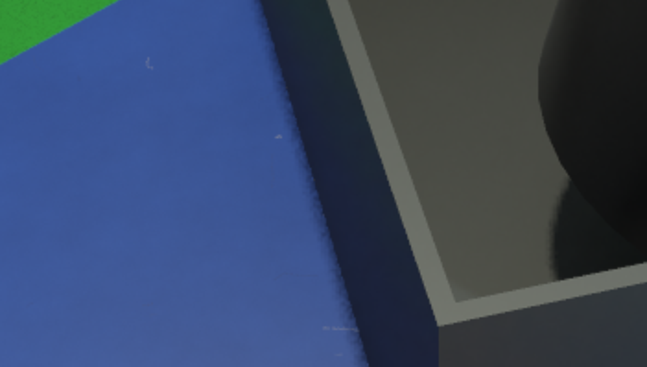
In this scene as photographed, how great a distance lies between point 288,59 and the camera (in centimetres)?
80.5

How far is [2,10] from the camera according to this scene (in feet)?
6.193

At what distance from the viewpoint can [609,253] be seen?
29.53 inches

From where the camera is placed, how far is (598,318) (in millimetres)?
529

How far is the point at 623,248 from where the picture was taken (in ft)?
2.466

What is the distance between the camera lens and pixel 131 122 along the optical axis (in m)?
0.831

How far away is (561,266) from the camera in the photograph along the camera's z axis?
0.746m
